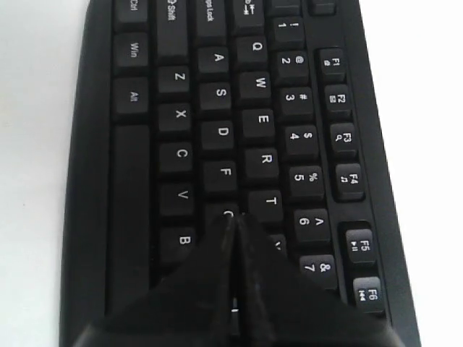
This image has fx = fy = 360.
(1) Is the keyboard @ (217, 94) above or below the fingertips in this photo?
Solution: Above.
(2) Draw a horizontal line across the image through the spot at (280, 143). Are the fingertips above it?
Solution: No.
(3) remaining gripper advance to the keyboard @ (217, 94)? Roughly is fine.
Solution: 7 cm.
